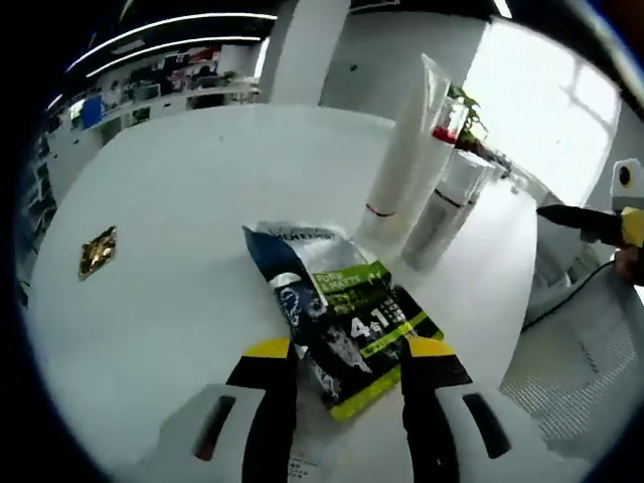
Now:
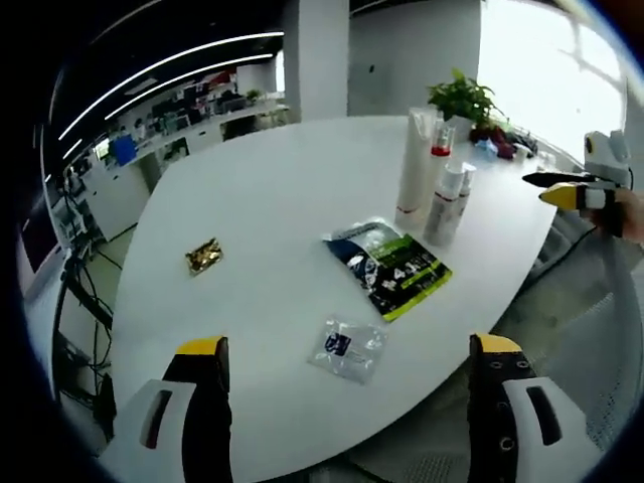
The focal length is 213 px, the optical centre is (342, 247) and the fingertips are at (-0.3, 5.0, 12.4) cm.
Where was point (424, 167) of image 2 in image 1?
[418, 153]
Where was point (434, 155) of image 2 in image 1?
[435, 138]
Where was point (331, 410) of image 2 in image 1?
out of view
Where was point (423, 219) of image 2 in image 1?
[405, 230]
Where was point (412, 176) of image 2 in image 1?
[401, 161]
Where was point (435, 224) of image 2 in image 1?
[424, 239]
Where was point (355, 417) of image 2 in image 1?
out of view
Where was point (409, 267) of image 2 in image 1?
[376, 318]
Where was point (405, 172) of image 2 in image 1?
[391, 153]
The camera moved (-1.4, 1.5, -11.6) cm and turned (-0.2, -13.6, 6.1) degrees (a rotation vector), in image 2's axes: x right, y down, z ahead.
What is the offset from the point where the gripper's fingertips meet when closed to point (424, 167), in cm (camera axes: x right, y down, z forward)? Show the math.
In image 1: (418, 153)
Lens distortion: significant, but it mostly cancels in the depth
Without the rotation = (418, 153) rotated by (0.2, 13.6, -6.1) degrees = (469, 129)
Disparity in x = 469 - 424 = 45 px
Pixels from centre = 469 - 342 = 127 px
Depth = (focal length · move right - pixels from centre · move ahead) / disparity = (213 · (-1.4) - 127 · (-11.6)) / 45 = (-298.2 - (-1473.2)) / 45 = 1175 / 45 = 26.1 cm
Right of the camera ≈ 11.0 cm
Down from the camera ≈ -10.9 cm
Offset = (right, down, depth) - fingertips = (11.0, -10.9, 26.1) - (-0.3, 5.0, 12.4) = (11.3, -15.9, 13.7) cm
Between the fingers? no
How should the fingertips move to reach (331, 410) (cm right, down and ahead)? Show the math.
In image 1: out of view, so can't triangulate
Depth by eye ≈ 15.0 cm
Right of the camera ≈ -1.0 cm
Down from the camera ≈ 14.5 cm
Offset = (right, down, depth) - fingertips = (-1.0, 14.5, 15.0) - (-0.3, 5.0, 12.4) = (-0.7, 9.5, 2.6) cm
Between the fingers? no
